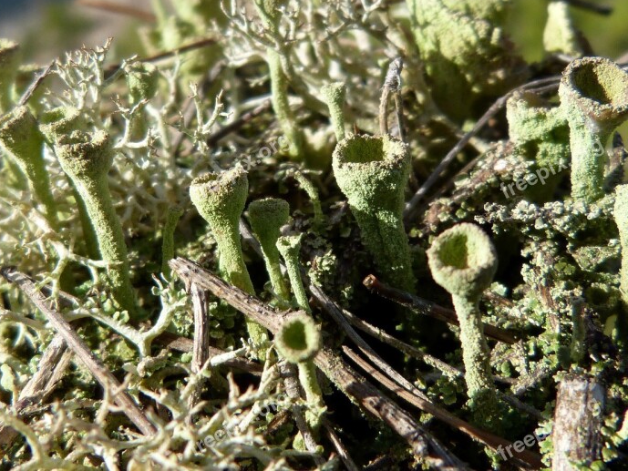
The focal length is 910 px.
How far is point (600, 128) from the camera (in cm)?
6.0
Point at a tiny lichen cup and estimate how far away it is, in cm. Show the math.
Pixel: (466, 291)
Opposite edges: (457, 225), (484, 424)
Size in the image = √((484 - 457)² + (424 - 225)²) = 201 px
True size ≈ 1.2 cm
Depth = focal length · true size / size in the image = 910 · 1.2 / 201 = 5.4 cm
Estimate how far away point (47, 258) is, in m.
0.069
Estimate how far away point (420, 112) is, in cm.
7.7
